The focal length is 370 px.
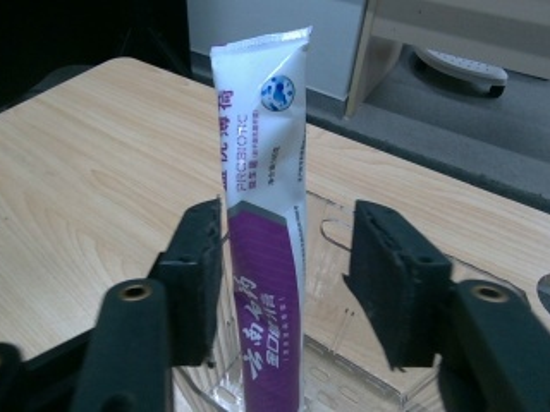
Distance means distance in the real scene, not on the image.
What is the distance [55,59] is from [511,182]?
1.675 metres

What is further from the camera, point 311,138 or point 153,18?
point 153,18

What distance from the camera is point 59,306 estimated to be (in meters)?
0.246

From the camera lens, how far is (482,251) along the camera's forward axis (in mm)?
301

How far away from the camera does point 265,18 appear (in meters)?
1.417

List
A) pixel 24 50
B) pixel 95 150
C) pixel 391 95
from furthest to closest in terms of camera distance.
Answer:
pixel 391 95 → pixel 24 50 → pixel 95 150

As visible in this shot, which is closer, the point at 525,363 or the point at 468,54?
the point at 525,363

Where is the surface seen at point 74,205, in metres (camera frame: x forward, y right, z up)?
(0.309, -0.171, 0.001)

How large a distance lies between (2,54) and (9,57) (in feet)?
0.080

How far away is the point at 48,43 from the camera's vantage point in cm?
129.8

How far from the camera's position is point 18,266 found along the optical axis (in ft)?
0.870

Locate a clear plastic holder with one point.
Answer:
[356, 378]

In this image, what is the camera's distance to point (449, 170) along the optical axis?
129.4 cm

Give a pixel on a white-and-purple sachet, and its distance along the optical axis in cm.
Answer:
[265,224], 9.2 cm

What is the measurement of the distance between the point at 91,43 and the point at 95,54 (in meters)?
0.045

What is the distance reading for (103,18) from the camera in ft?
4.496

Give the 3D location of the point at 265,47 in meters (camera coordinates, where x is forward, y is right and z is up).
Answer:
(0.096, -0.003, 0.041)

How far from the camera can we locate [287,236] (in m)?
0.094

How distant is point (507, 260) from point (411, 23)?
111.3 centimetres
